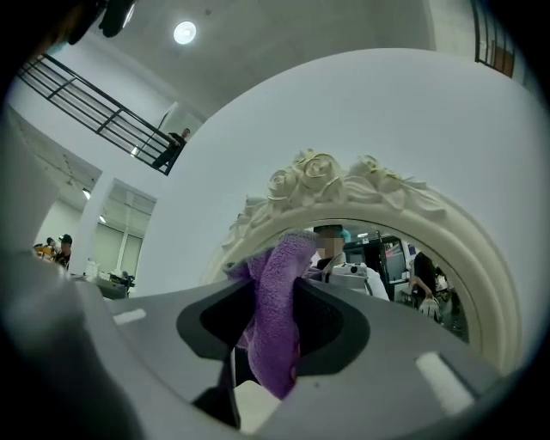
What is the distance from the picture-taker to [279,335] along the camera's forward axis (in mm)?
78

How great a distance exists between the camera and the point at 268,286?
0.089 metres

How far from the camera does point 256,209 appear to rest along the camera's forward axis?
19.4cm

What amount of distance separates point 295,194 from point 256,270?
10.6 centimetres

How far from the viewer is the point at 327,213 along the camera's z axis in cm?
15.4

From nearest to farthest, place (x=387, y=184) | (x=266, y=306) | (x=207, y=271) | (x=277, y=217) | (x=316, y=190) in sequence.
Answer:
1. (x=266, y=306)
2. (x=387, y=184)
3. (x=316, y=190)
4. (x=277, y=217)
5. (x=207, y=271)

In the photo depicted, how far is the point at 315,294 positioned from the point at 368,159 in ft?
0.475

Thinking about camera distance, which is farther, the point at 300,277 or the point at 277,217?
the point at 277,217

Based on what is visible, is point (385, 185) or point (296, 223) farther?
point (296, 223)

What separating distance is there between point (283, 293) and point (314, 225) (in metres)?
0.102

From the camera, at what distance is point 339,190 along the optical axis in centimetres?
13.9

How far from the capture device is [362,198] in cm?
12.5

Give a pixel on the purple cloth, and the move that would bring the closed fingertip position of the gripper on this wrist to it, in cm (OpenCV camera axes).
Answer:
(277, 335), offset (0.8, 3.7, -2.9)

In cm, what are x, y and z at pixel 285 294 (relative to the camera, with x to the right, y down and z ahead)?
(0.8, 5.8, 8.7)

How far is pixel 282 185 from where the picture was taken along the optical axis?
0.172 metres

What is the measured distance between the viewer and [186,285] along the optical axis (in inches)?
10.21

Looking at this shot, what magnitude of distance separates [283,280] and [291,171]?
0.132 m

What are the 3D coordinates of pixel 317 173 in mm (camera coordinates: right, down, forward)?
(50, -51, 146)
